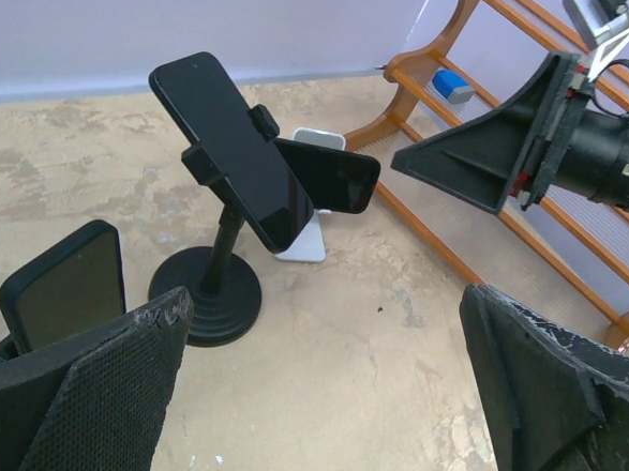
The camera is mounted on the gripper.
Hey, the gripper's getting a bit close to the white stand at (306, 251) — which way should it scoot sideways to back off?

Right.

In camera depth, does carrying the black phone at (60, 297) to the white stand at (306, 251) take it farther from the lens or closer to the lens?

Farther.

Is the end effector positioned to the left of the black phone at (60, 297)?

Nope.

